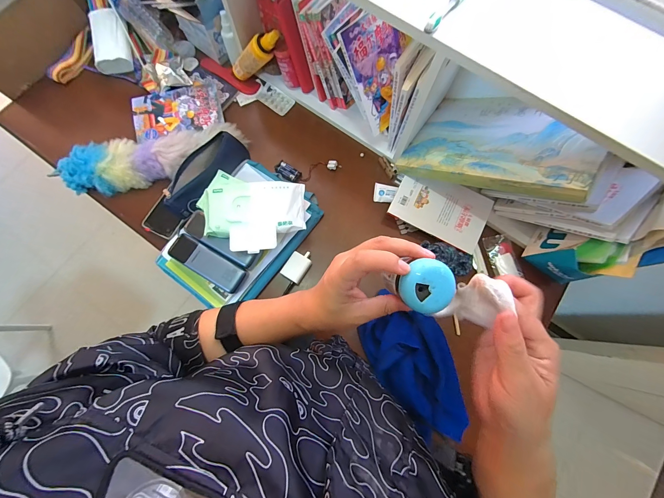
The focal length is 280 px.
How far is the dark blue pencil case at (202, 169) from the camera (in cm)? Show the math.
Edges: (166, 206), (237, 139)
True span ≈ 21.1 cm
Span in the image = √((237 - 166)² + (206 - 139)²) = 98 px
Depth = focal length × true span / span in the image = 280 × 21.1 / 98 = 60.3 cm
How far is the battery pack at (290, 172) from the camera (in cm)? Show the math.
Edges: (275, 165), (300, 180)
True span ≈ 6.9 cm
Span in the image = √((300 - 275)² + (180 - 165)²) = 29 px
Depth = focal length × true span / span in the image = 280 × 6.9 / 29 = 66.6 cm
